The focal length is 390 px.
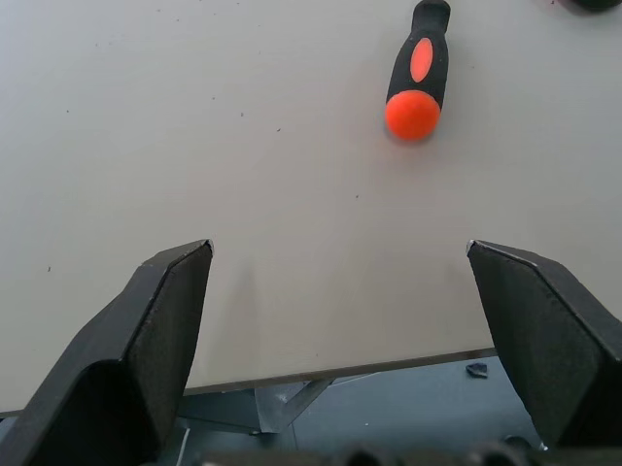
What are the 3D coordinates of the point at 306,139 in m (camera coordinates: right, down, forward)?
(-0.002, -0.042, 0.171)

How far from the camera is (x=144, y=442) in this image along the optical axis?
6.5 cm

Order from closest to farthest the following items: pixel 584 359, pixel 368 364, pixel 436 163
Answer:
pixel 584 359 → pixel 368 364 → pixel 436 163

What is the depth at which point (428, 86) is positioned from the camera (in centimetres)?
15.6

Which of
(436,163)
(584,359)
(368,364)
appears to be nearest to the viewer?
(584,359)

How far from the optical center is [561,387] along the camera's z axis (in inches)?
2.63

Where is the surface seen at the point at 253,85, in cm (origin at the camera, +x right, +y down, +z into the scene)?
(-2.9, -7.4, 19.1)

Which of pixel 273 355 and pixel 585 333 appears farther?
pixel 273 355

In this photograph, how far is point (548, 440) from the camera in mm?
70

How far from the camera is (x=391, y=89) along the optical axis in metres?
0.165

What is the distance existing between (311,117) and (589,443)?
151mm

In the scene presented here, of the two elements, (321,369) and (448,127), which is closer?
(321,369)

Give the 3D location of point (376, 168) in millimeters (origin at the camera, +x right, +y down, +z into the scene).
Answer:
(27, -27, 159)

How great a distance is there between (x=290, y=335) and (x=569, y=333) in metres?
0.087

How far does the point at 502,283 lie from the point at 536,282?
0.51 inches

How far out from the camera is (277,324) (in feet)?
0.443

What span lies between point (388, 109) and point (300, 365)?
109 mm

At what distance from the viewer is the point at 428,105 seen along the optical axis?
0.154 metres

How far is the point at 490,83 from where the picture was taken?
0.572 ft

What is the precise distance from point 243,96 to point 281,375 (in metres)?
0.132

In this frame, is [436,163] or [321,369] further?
[436,163]

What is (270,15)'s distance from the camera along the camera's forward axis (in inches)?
8.57
